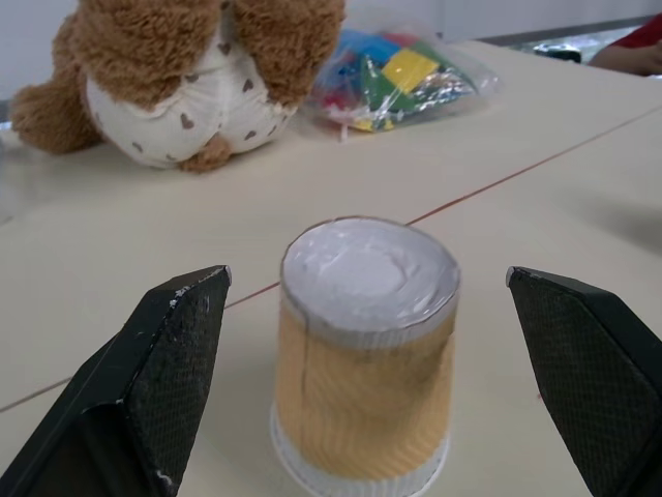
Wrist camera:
how far away is the surface at x=158, y=29 from the camera in this shot
1) 24.8 cm 2) 53.3 cm 3) 16.9 cm 4) 36.3 cm
=> 1
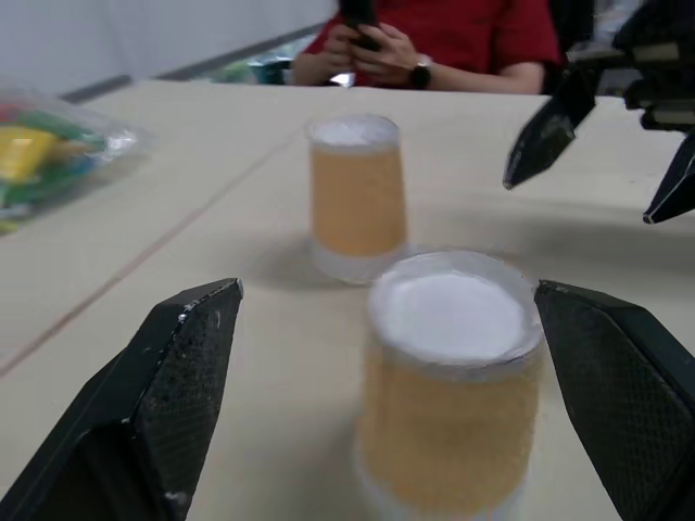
how far away is the surface at x=415, y=65 from the camera in this shot
1) 82.7 cm 2) 172.7 cm
=> 1
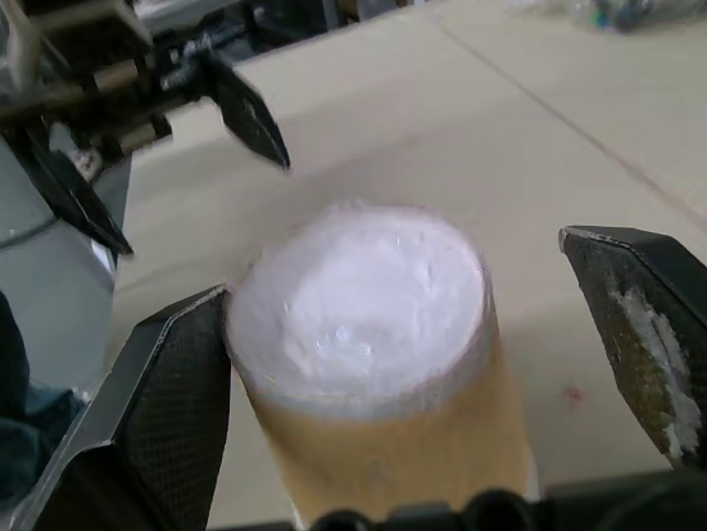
how far away is the surface at x=453, y=477 from the camera in this shot
1) 26.7 cm 2) 9.5 cm 3) 15.9 cm 4) 5.7 cm
=> 2
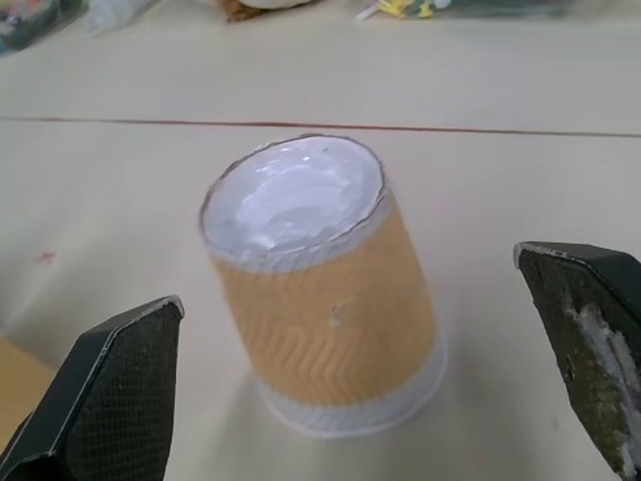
how far away is the surface at x=170, y=415 from the camera in this shot
1) 5.3 cm 2) 3.2 cm 3) 14.8 cm 4) 8.9 cm
=> 4
